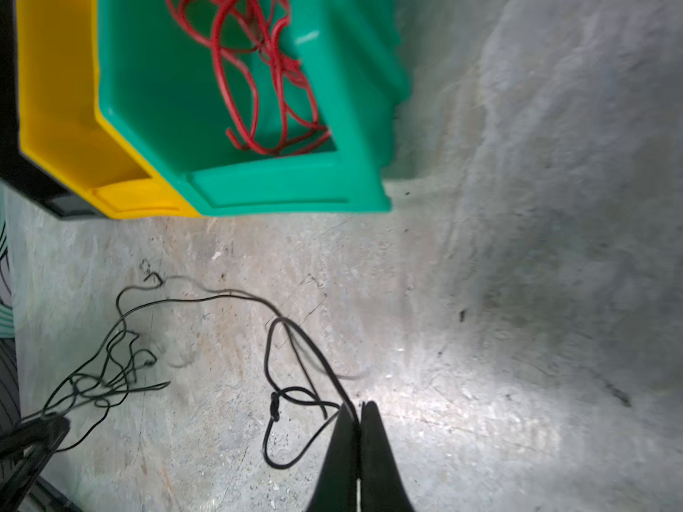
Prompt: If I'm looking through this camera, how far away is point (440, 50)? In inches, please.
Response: 5.1 inches

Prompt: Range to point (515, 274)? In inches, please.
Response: 4.6 inches

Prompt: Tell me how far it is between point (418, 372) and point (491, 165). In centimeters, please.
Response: 9.7 centimeters

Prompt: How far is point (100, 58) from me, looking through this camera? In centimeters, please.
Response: 13.1 centimeters

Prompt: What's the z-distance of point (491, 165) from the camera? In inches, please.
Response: 4.7 inches

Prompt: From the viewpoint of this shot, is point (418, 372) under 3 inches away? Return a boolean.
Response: False

